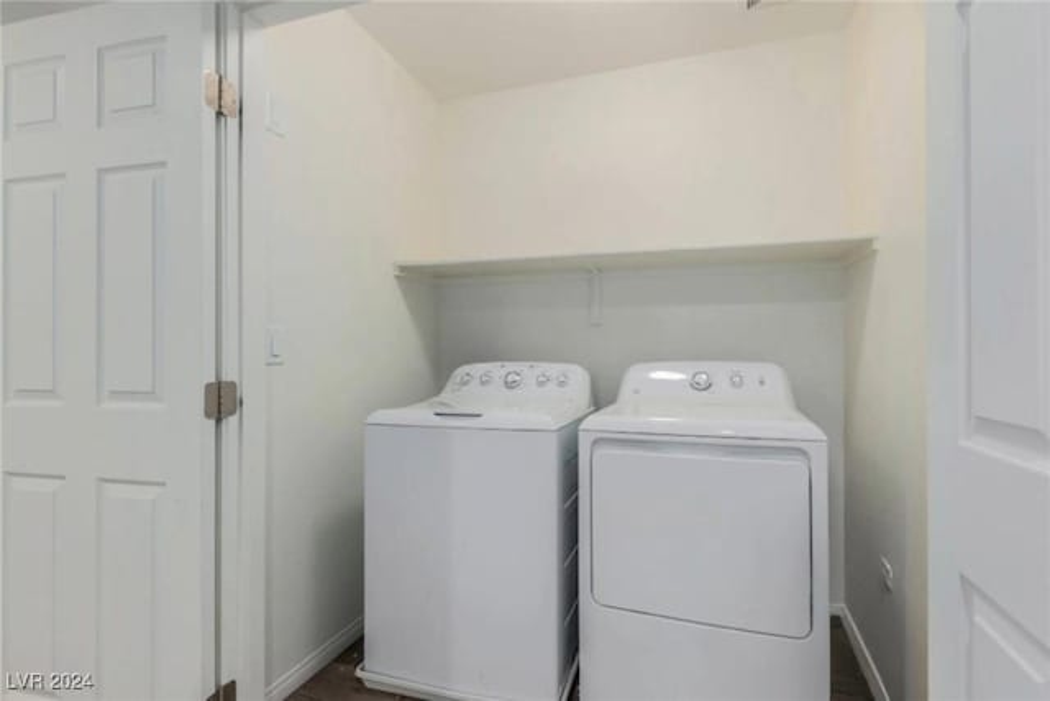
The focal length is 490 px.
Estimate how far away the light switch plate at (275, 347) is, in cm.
154.9
